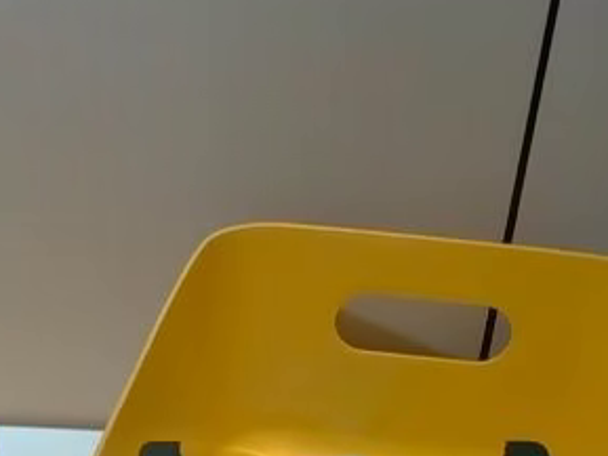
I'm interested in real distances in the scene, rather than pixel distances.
The straight-line distance between the spot at (78, 431) and the spot at (64, 442) is 0.010 m.
Between the spot at (26, 51) and the spot at (78, 431), the one closer to the camera is the spot at (26, 51).
The camera sees the spot at (310, 76) at a depth of 0.353 m.
In camera coordinates, the spot at (64, 442) has a depth of 0.399 m.
From where the picture was taken, the spot at (255, 219) is about 0.376 m away.
Measured from the camera, the spot at (541, 255) is 0.368 m away.
